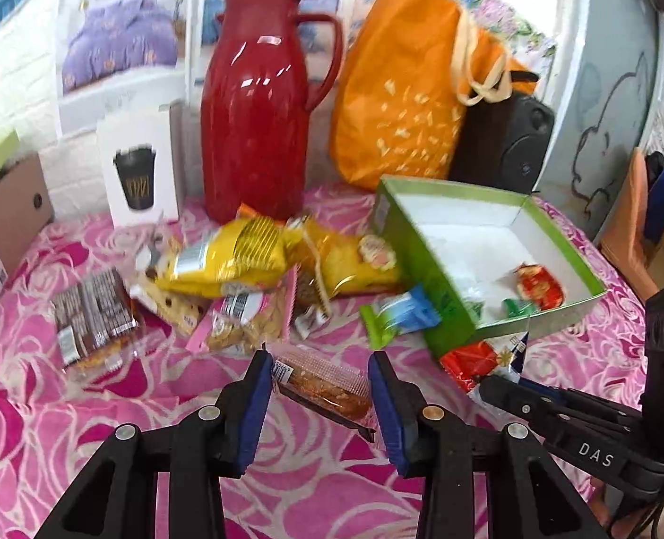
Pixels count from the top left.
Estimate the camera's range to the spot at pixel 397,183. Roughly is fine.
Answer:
Approximately 33 centimeters.
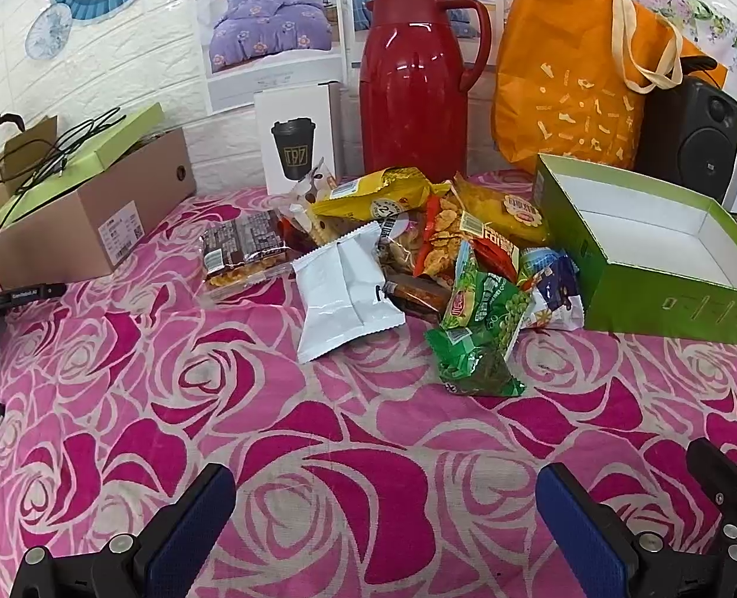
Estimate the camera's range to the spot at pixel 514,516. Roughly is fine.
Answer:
Approximately 15 centimeters.
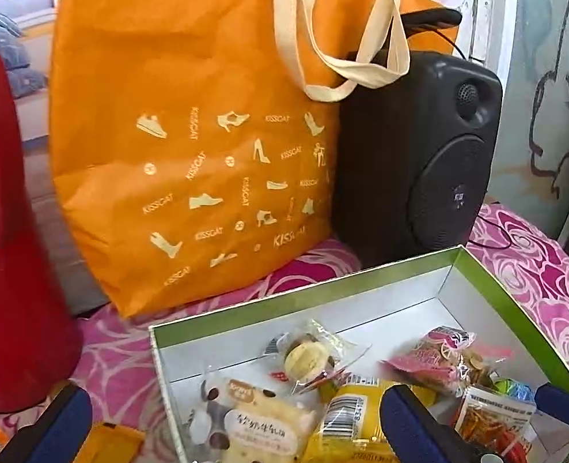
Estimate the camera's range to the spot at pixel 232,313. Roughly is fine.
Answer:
Approximately 22 centimeters.
